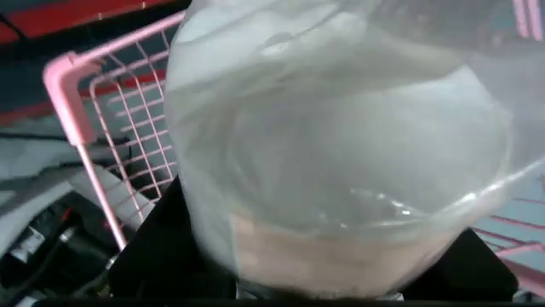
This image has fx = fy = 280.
Q1. Which is further off, the surface at x=71, y=198 or the surface at x=64, y=92?
A1. The surface at x=71, y=198

Q2. Give me the range from the camera to the surface at x=56, y=251.
A2. 75 cm

Q3. Report the depth value at the surface at x=68, y=66.
A3. 27 cm

Q4. What's the depth of the surface at x=61, y=244 in this frame?
A4. 76 cm

